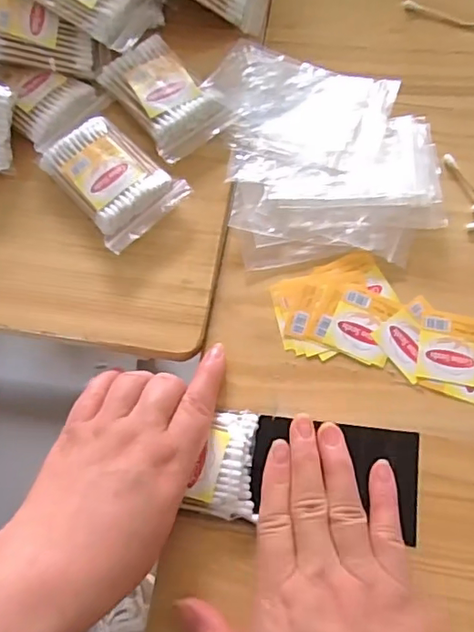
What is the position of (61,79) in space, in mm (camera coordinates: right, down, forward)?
(-123, -166, 384)

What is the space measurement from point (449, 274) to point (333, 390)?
0.109 meters

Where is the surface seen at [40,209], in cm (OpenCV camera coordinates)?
(-13.2, -7.2, 36.8)

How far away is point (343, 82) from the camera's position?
38.8cm

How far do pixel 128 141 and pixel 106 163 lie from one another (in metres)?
0.024

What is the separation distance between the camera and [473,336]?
339 mm

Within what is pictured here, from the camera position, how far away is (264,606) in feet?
0.893

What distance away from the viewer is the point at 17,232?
0.366 meters

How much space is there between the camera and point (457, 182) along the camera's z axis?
1.222 ft

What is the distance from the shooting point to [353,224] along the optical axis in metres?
0.358

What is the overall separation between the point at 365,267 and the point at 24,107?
10.03 inches

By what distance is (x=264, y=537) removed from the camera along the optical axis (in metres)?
0.291

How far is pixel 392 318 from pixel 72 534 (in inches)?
8.56

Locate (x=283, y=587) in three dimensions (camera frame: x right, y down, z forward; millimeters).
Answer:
(23, 134, 273)

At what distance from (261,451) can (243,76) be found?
0.257m

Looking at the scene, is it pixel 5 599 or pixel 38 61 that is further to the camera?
pixel 38 61

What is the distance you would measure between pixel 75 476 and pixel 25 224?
182 millimetres

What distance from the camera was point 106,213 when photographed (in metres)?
0.349

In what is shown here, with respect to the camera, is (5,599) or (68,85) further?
(68,85)

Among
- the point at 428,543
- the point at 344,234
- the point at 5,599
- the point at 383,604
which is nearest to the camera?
the point at 5,599

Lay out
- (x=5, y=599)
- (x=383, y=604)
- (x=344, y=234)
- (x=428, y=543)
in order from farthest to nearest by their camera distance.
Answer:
1. (x=344, y=234)
2. (x=428, y=543)
3. (x=383, y=604)
4. (x=5, y=599)

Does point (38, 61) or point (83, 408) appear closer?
point (83, 408)

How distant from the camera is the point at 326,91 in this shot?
384 millimetres
